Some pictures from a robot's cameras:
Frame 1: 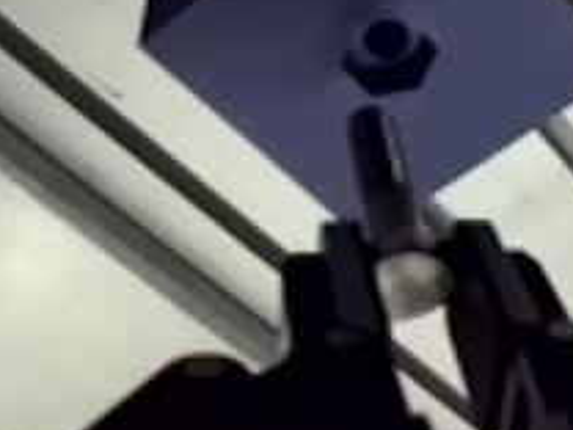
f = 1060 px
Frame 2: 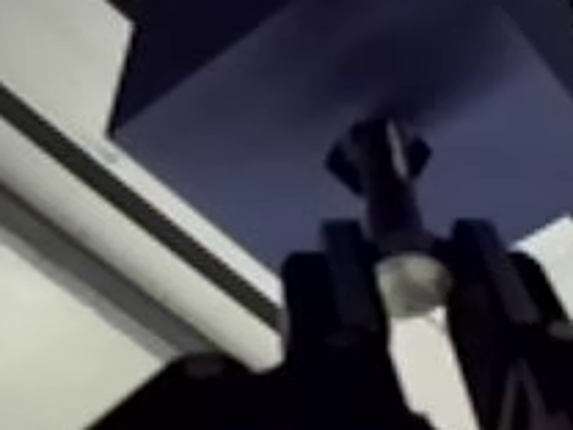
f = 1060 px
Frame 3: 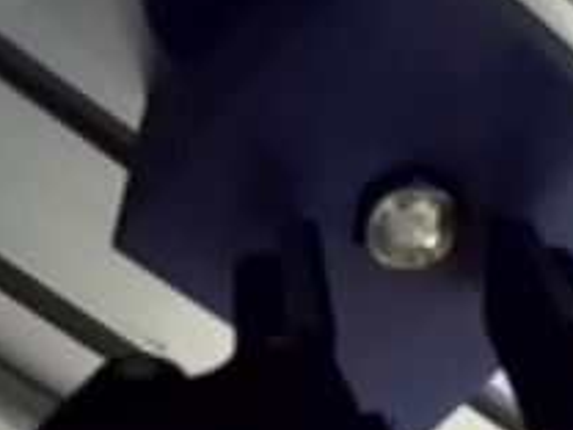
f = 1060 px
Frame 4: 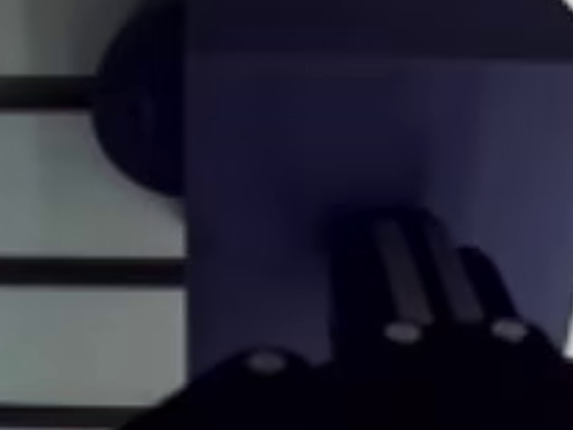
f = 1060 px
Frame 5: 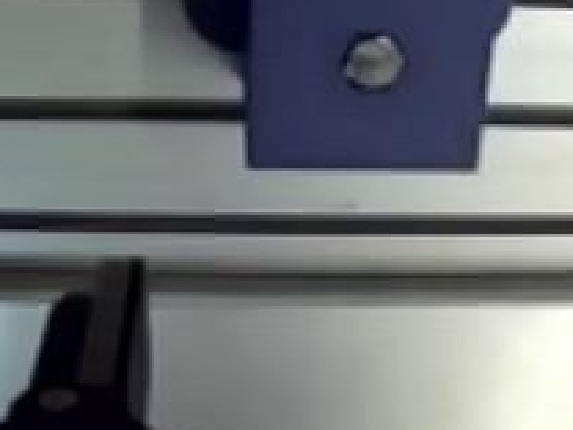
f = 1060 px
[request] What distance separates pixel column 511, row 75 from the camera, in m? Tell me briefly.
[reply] Somewhere near 0.398 metres.
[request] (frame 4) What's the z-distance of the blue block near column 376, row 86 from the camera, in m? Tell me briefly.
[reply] Maybe 0.174 metres.
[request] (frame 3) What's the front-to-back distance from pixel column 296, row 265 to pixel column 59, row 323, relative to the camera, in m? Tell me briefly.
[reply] Around 0.119 metres, I think.
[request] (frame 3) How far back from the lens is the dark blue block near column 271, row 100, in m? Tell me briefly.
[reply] It's about 0.175 metres away.
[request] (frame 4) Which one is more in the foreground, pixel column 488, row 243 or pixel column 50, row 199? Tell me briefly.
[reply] Pixel column 488, row 243 is nearer the lens.
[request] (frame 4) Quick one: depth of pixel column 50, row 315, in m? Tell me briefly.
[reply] Roughly 0.275 metres.
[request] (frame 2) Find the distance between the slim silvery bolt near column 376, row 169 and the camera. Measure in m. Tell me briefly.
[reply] Roughly 0.187 metres.
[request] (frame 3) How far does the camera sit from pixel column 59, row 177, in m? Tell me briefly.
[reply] I'd estimate 0.256 metres.
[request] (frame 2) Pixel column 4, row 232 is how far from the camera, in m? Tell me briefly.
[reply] Roughly 0.303 metres from the viewpoint.
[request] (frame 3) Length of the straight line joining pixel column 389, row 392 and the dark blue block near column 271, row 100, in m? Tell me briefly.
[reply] About 0.064 metres apart.
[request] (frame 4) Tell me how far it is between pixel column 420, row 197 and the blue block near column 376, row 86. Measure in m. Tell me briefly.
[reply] About 0.022 metres.
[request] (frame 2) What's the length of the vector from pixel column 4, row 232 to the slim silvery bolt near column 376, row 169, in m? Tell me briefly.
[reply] Close to 0.152 metres.
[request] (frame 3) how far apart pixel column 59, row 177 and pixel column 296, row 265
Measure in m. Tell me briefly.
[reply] Close to 0.112 metres.
